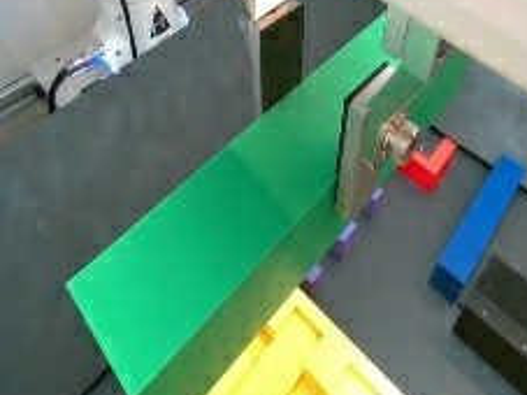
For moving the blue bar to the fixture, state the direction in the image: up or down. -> Down
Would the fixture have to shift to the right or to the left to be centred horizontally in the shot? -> Left
